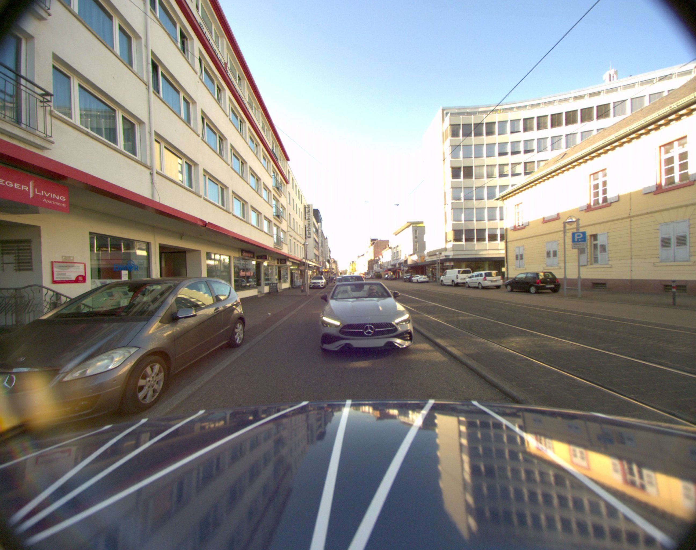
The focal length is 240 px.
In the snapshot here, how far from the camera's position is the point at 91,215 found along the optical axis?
617 centimetres

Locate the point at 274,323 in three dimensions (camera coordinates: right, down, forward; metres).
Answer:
(-2.73, 1.66, 8.88)

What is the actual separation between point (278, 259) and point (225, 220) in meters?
10.8

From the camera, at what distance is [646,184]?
13.2m

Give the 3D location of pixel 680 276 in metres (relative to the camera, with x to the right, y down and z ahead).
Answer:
(16.27, -0.06, 12.01)

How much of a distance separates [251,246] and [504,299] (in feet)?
49.1

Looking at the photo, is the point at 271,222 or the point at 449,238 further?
the point at 449,238

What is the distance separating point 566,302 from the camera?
12.5 metres

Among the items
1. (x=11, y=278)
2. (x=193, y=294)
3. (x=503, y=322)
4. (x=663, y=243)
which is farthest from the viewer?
(x=663, y=243)

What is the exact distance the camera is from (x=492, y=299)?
14804 mm

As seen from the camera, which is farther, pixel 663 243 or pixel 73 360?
pixel 663 243

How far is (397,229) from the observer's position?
7271 cm

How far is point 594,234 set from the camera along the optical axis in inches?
633

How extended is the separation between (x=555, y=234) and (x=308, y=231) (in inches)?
1360

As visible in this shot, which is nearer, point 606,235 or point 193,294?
point 193,294

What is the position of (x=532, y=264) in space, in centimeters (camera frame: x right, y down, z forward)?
(1603, -113, 2140)

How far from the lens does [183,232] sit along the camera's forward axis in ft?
29.7

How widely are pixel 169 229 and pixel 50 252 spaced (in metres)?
3.06

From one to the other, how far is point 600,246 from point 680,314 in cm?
909

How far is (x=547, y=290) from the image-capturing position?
15.6 meters

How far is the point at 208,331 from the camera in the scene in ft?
13.9

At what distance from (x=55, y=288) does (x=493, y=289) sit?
25.1 metres

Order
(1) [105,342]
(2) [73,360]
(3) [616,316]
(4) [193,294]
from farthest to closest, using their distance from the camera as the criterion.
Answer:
(3) [616,316], (4) [193,294], (1) [105,342], (2) [73,360]
